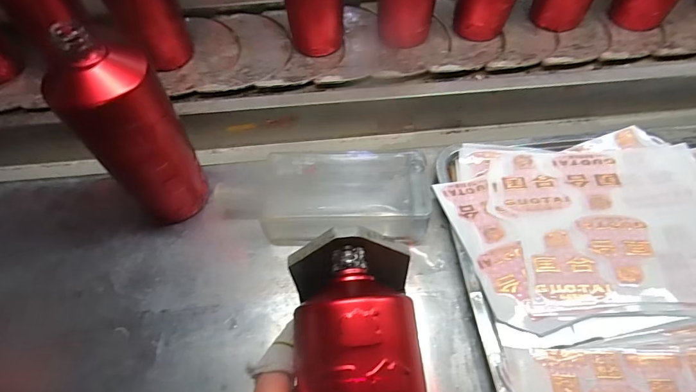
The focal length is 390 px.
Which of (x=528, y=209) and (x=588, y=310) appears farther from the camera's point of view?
(x=528, y=209)

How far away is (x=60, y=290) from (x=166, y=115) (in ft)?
0.730

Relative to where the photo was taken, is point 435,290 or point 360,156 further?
point 360,156

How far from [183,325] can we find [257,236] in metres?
0.112

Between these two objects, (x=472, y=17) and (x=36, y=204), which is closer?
(x=36, y=204)

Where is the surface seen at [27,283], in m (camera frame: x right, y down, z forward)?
(-0.342, 0.093, 0.413)

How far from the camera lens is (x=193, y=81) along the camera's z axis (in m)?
0.536

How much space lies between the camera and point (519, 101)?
51.6cm

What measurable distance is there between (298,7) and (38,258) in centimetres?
43.0

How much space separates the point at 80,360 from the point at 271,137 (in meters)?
0.314

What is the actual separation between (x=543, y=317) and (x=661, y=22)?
506 mm

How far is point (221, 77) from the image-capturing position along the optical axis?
1.770 feet

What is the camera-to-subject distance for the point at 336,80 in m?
0.524

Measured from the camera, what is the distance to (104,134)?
13.01 inches

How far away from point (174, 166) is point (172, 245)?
0.098 m

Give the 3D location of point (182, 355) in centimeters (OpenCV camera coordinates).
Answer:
(-15.4, 14.8, 35.8)

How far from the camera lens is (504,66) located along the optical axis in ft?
1.713

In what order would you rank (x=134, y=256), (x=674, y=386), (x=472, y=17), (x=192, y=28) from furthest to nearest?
(x=192, y=28) > (x=472, y=17) > (x=134, y=256) > (x=674, y=386)

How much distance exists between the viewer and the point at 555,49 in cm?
54.0

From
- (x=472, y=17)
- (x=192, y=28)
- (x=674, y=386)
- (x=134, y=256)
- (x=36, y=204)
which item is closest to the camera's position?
(x=674, y=386)

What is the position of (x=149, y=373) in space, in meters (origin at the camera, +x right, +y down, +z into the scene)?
(-0.179, 0.160, 0.349)

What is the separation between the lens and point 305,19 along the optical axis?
0.518 metres

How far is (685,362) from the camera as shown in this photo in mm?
334
